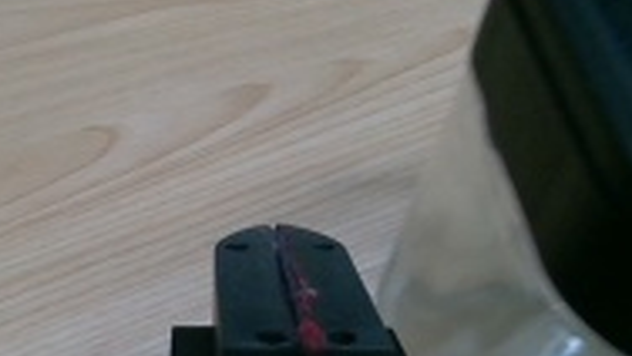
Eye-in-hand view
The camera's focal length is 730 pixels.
Question: Which one is deeper in the image, point (x=55, y=354) or point (x=142, y=219)?
Answer: point (x=142, y=219)

Question: Point (x=163, y=270) is how far from the camera?
Answer: 16.4 centimeters

Question: Say how far point (x=55, y=354) is from point (x=428, y=95).
Answer: 14.2 centimeters

Question: Measure the straight-line distance from point (x=142, y=219) to point (x=226, y=209).
Answer: 2.1 centimeters

Question: At what distance from the camera does point (x=395, y=105) appear?
Answer: 22.9 centimeters

Question: If I'm looking through this camera, how far away is point (x=428, y=95)?
Answer: 23.7 centimeters

Question: Compute the norm of the vector from point (x=163, y=270) to point (x=428, y=58).
Answer: 12.8 centimeters

